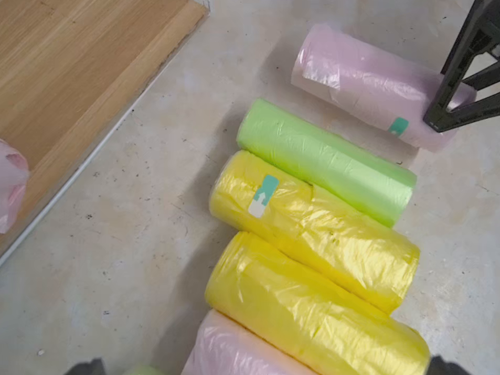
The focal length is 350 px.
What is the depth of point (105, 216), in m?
0.266
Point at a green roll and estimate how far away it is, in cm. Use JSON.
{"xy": [290, 143], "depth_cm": 24.6}
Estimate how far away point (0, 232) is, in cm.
24.1
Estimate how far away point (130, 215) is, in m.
0.267
